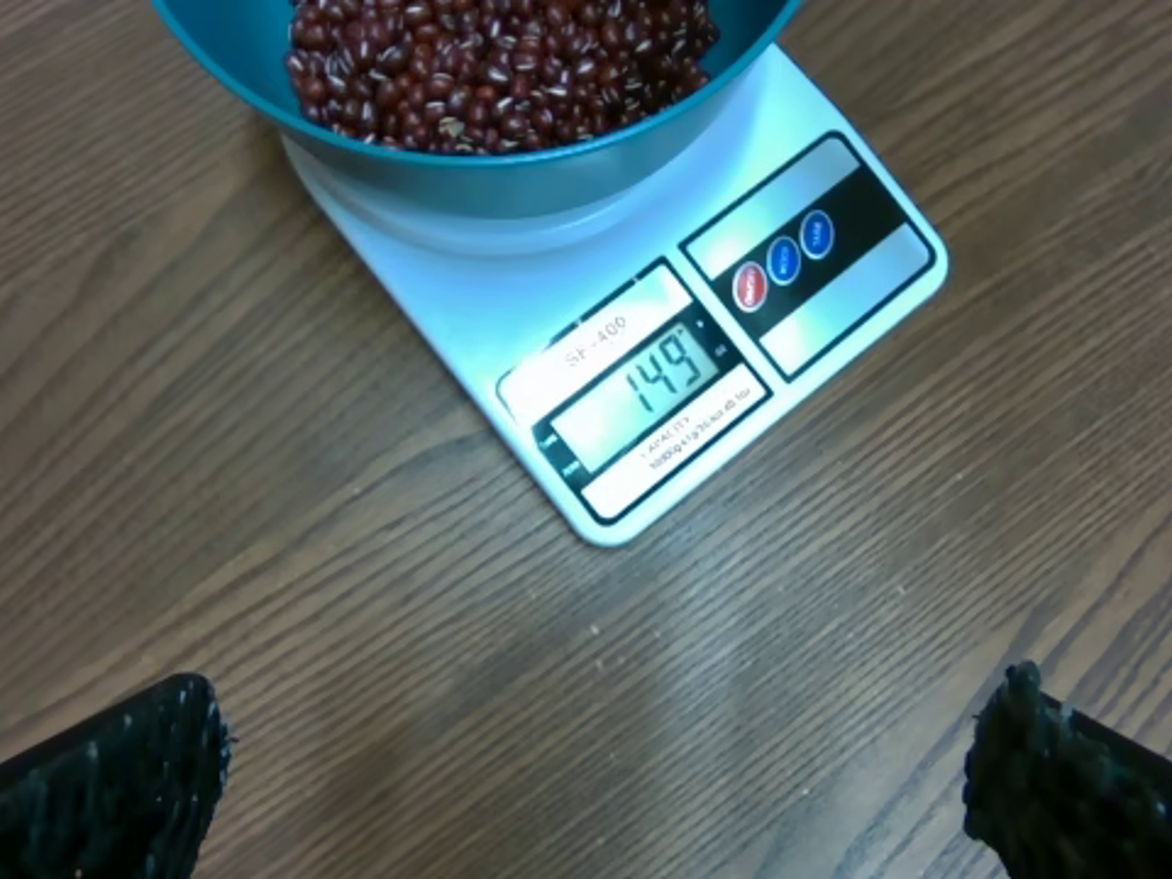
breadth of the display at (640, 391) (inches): 0.9
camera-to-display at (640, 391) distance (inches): 9.6
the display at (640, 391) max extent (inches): 2.0
